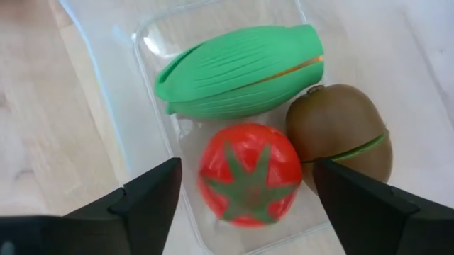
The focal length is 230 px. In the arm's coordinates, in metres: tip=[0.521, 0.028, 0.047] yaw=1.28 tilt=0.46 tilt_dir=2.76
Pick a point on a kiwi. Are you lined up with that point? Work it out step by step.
Kiwi: at (336, 127)
Going straight down, the gripper lands at: (250, 169)
Offset right in the picture: about 0.041 m
Offset up in the picture: about 0.021 m
Picture right, in the arm's axes = (cos(yaw), sin(yaw)) = (cos(1.28), sin(1.28)) = (0.287, 0.958)
Picture up, in the arm's axes = (-sin(yaw), cos(yaw)) = (-0.958, 0.287)
Move = offset right * picture right + offset up * picture up = 0.041 * (0.287, 0.958) + 0.021 * (-0.958, 0.287) = (-0.008, 0.045) m
Goal = tip + move = (0.521, 0.028) + (-0.008, 0.045) = (0.513, 0.073) m
Distance to move = sqrt((-0.008)^2 + 0.045^2) = 0.046 m
Lined up (within 0.02 m)? 0.046 >= 0.02, so no
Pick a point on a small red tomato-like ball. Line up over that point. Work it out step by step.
Small red tomato-like ball: at (250, 180)
Going straight down, the gripper lands at: (250, 169)
Offset right in the picture: about -0.001 m
Offset up in the picture: about -0.004 m
Picture right, in the arm's axes = (cos(yaw), sin(yaw)) = (cos(1.28), sin(1.28)) = (0.287, 0.958)
Picture up, in the arm's axes = (-sin(yaw), cos(yaw)) = (-0.958, 0.287)
Move = offset right * picture right + offset up * picture up = -0.001 * (0.287, 0.958) + (-0.004) * (-0.958, 0.287) = (0.004, -0.002) m
Goal = tip + move = (0.521, 0.028) + (0.004, -0.002) = (0.525, 0.026) m
Distance to move = sqrt(0.004^2 + (-0.002)^2) = 0.004 m
Lined up before moving (within 0.02 m)? 0.004 < 0.02, so yes
